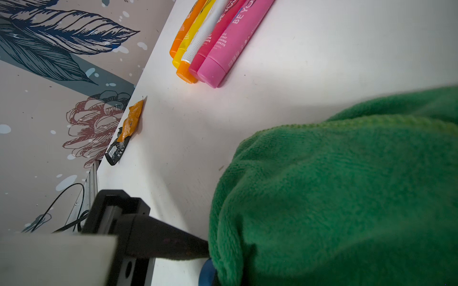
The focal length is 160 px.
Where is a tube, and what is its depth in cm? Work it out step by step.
Position in the image: (231, 43)
Endpoints: (224, 31), (245, 45)
Size in pixels = √((245 - 224)² + (45 - 31)²) = 25 px
Real size ≈ 2.9 cm
Distance from the camera = focal length · real size / size in pixels = 160 · 2.9 / 25 = 18.6 cm
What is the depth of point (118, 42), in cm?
45.8
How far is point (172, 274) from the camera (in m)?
0.170
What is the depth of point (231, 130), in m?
0.168
